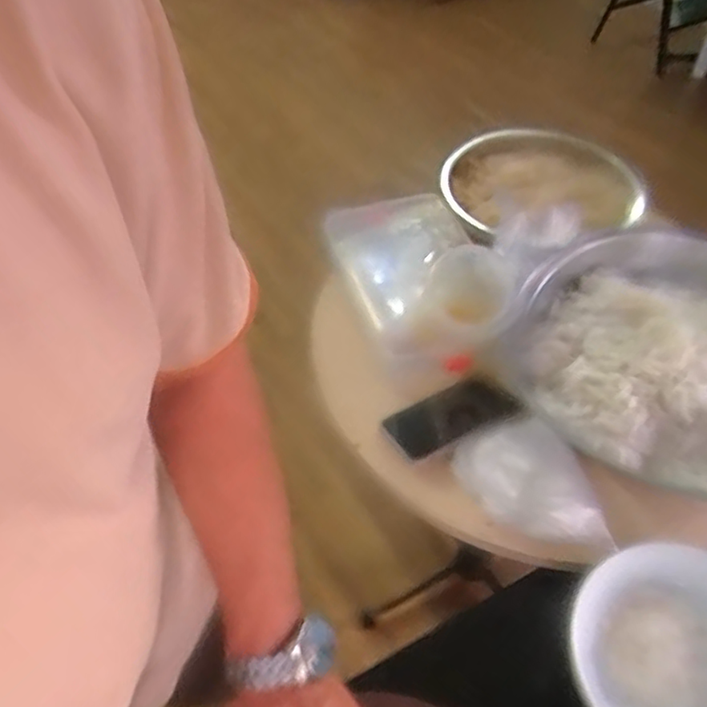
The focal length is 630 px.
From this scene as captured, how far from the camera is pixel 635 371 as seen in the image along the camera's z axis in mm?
591

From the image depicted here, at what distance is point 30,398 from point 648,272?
69.8 centimetres

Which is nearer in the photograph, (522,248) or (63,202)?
(63,202)

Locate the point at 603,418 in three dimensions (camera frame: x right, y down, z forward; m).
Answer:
(0.223, 0.058, 0.560)

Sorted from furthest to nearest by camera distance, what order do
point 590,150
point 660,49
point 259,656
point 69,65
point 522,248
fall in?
point 660,49
point 590,150
point 522,248
point 259,656
point 69,65

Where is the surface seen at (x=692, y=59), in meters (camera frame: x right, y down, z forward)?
(1.011, -0.877, 1.876)

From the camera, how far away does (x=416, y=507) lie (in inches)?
26.26

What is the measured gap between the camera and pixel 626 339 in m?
0.679

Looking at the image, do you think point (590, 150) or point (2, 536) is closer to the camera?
point (2, 536)

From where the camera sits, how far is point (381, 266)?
70.6cm

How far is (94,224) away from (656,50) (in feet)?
7.430

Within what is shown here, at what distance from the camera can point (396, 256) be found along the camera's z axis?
715mm

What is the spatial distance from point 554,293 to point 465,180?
0.716 feet

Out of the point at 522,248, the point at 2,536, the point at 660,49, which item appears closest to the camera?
the point at 2,536

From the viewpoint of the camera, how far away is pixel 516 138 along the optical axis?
90.7 centimetres

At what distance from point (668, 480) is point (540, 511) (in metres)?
0.112

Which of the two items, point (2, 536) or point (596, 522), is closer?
point (2, 536)

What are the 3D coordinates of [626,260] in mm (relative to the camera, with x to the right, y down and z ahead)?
(334, -113, 770)

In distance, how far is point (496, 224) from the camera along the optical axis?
0.767 metres

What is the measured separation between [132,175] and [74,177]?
0.088 ft

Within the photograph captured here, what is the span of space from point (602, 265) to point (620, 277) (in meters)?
0.027

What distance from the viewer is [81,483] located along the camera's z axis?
10.37 inches

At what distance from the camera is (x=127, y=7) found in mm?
214
